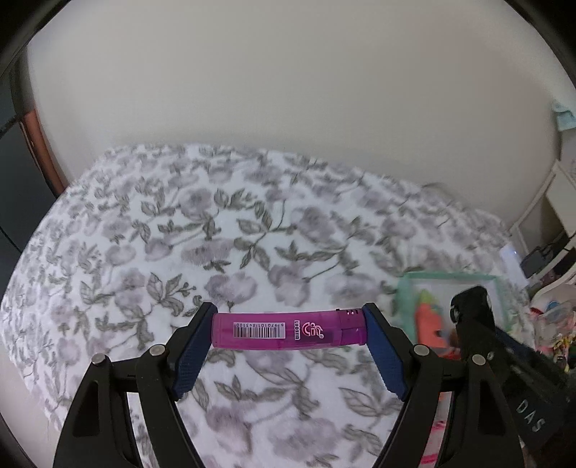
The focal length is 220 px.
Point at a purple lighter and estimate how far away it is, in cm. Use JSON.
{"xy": [288, 330], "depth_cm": 10.3}
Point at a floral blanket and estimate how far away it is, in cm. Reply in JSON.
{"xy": [223, 230], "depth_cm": 32.7}
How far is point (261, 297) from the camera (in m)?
0.268
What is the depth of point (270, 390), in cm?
20.3
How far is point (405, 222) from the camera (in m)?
0.355
